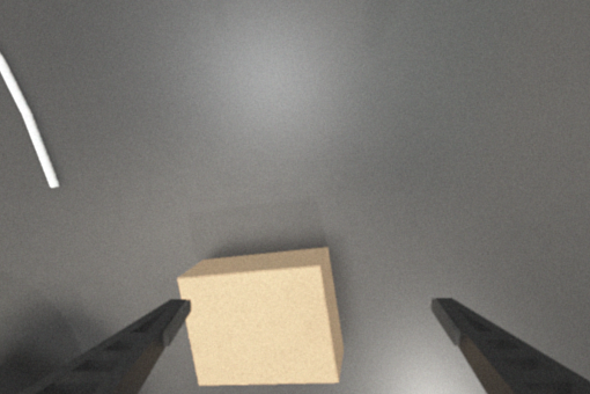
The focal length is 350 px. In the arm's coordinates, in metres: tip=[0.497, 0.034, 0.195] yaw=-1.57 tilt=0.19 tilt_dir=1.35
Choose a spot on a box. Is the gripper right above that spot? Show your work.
Box: at (264, 319)
Spot straight below the gripper: (342, 222)
Offset right in the image: about -0.040 m
Offset up in the image: about -0.049 m
Image right, in the arm's axes = (cos(yaw), sin(yaw)) = (cos(-1.57), sin(-1.57)) = (0.001, -1.000)
Image up, in the arm's axes = (-sin(yaw), cos(yaw)) = (1.000, 0.001)
Move = offset right * image right + offset up * image up = -0.040 * (0.001, -1.000) + (-0.049) * (1.000, 0.001) = (-0.049, 0.040) m
Goal = tip + move = (0.497, 0.034) + (-0.049, 0.040) = (0.448, 0.074) m
Length of the move = sqrt((-0.049)^2 + 0.040^2) = 0.063 m
Lined up (within 0.02 m)? 0.063 >= 0.02, so no
